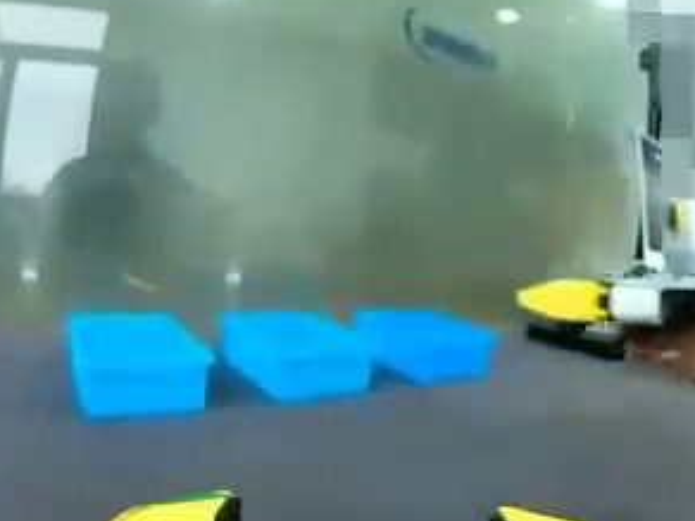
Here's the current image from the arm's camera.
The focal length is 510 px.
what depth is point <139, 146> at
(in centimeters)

62 centimeters.

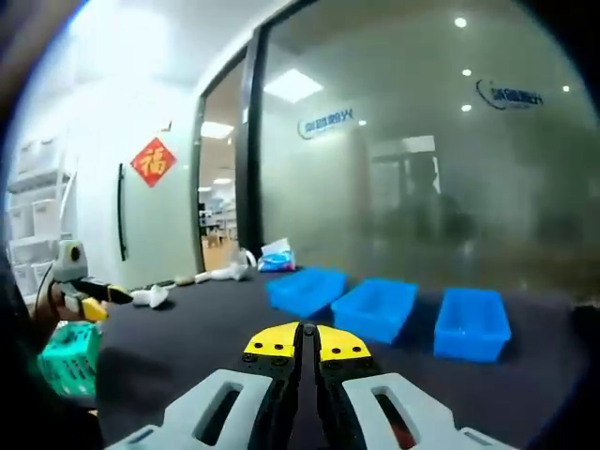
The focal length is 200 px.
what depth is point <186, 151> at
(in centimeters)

142 centimeters.

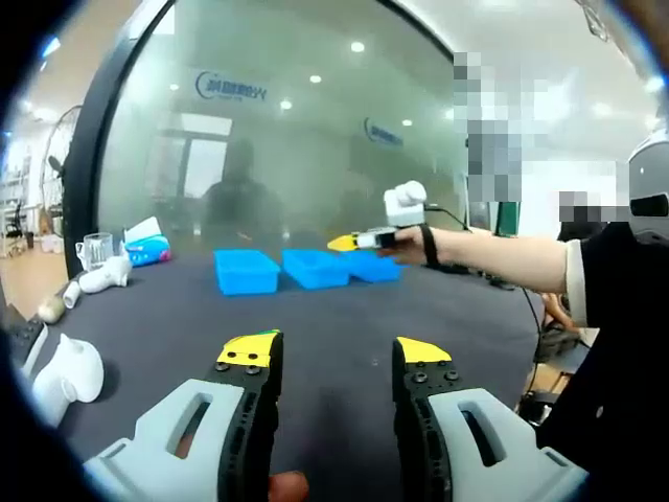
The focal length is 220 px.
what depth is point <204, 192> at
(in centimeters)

54 centimeters.

